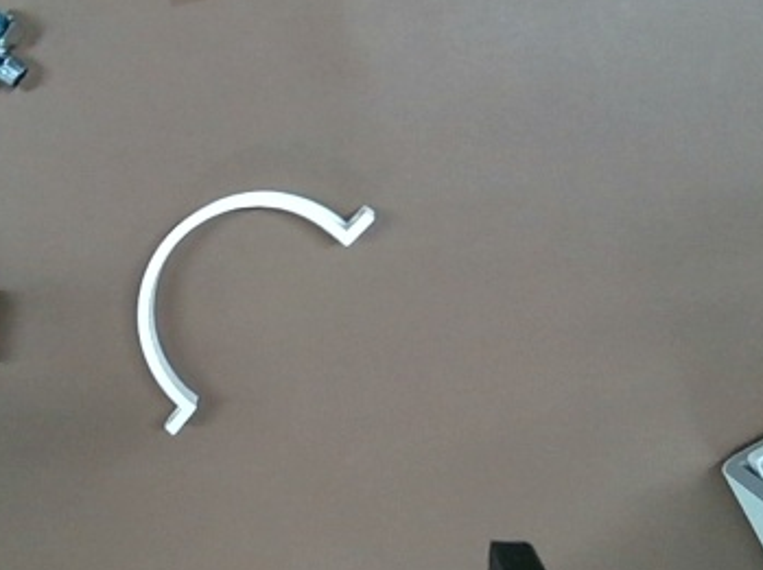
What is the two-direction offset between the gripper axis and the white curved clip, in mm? right: 41 millimetres and up: 35 millimetres
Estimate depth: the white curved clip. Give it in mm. 548 millimetres
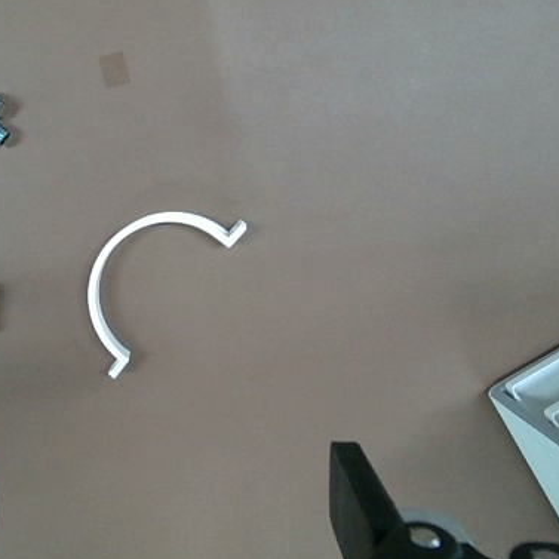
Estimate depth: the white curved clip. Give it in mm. 553 millimetres
